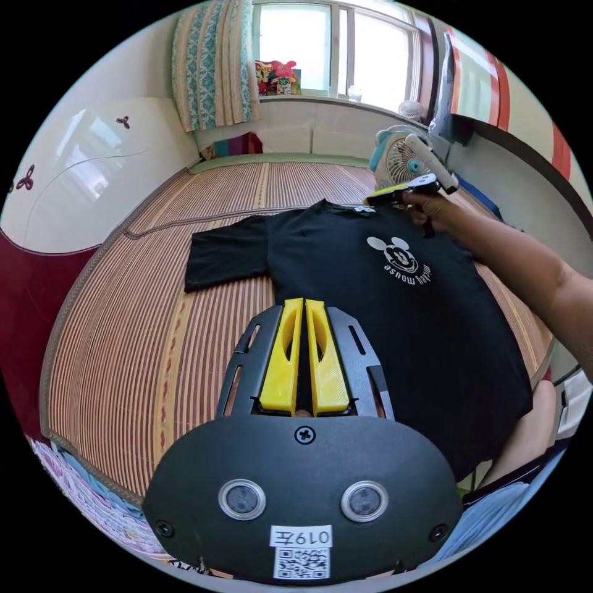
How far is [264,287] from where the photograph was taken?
37.8 cm

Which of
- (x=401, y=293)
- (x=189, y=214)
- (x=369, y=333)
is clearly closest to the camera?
(x=369, y=333)

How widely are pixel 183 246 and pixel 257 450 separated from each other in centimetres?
61.2

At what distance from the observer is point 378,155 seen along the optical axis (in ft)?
1.794

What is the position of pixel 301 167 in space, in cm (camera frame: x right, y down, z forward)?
(1.0, -92.0, 98.5)

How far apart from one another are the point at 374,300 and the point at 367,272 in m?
0.081

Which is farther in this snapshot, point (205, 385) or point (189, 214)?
point (189, 214)

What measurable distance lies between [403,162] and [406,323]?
726 millimetres

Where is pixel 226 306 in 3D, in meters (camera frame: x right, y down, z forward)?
(-0.154, 0.008, 0.348)

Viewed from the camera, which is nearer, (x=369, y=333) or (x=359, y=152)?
(x=369, y=333)

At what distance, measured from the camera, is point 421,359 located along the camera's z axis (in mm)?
278

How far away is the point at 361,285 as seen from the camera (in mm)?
370

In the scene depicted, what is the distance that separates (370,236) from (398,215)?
242 mm

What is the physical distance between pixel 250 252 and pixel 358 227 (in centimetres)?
33.7

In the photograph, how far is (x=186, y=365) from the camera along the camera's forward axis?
27.1 cm

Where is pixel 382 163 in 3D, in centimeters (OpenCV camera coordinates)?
(35.5, -59.1, 55.4)

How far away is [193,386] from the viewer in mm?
250

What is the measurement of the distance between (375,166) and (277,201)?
46.4 centimetres

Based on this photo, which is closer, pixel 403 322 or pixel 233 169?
pixel 403 322

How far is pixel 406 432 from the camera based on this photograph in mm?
44

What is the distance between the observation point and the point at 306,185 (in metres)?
0.750

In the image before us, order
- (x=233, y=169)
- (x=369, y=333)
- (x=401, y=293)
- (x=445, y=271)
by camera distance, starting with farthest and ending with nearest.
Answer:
(x=233, y=169) > (x=445, y=271) > (x=401, y=293) > (x=369, y=333)

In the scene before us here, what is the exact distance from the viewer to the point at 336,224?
511 mm
